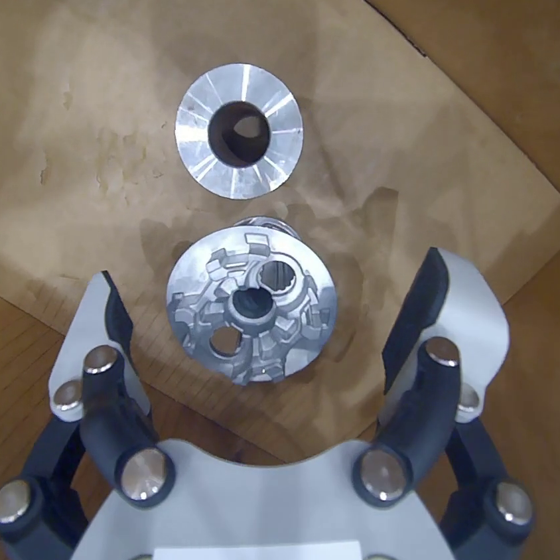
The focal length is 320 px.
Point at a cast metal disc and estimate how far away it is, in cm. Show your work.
Pixel: (250, 317)
Edge pixels: (180, 341), (323, 265)
Apparent size = sqrt((323 - 180)**2 + (341 - 265)**2) = 162 px
Actual size ~ 5.4 cm
Depth = focal length * actual size / apparent size = 320 * 5.4 / 162 = 10.7 cm
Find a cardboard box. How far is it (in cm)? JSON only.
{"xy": [528, 24], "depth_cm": 7.3}
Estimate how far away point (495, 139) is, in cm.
13.7
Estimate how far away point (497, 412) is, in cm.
13.3
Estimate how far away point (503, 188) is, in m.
0.144
